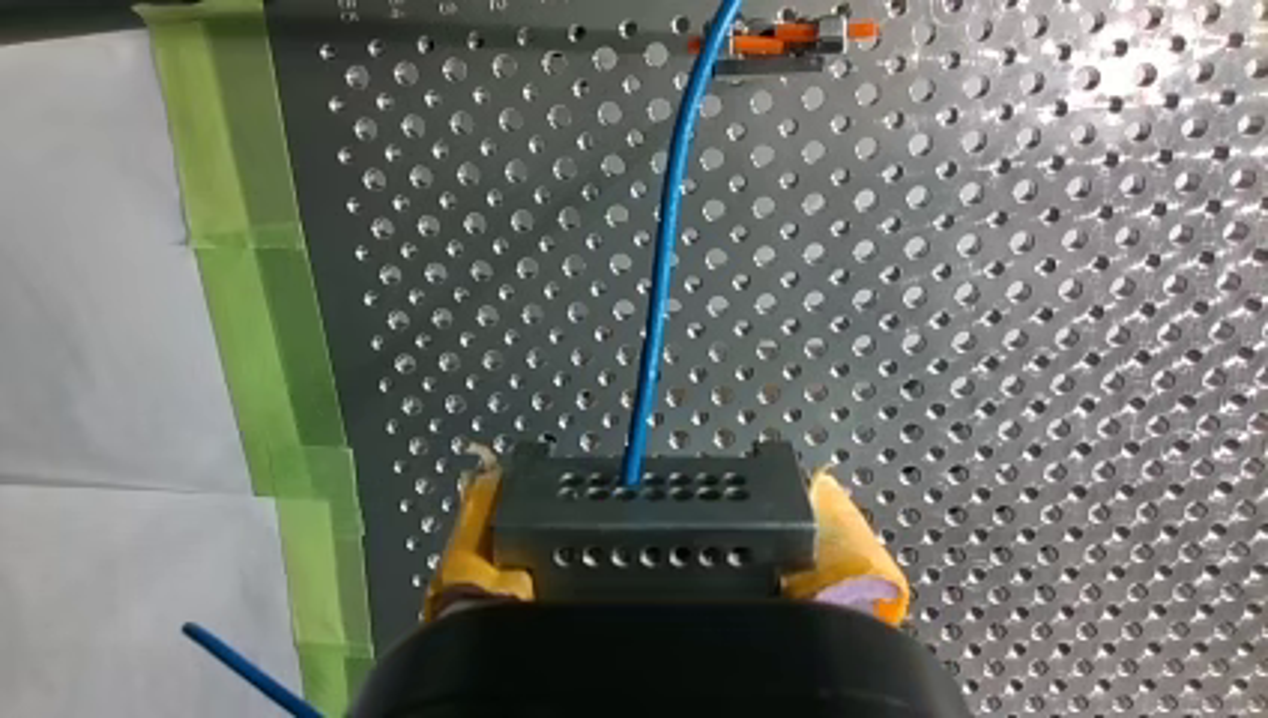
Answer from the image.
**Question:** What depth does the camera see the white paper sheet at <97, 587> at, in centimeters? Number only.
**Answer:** 46.4

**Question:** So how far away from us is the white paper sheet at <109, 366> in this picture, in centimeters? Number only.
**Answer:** 41.6

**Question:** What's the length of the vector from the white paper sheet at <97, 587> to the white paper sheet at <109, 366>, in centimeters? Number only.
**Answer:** 12.7

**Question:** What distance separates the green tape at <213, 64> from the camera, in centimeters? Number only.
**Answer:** 36.5

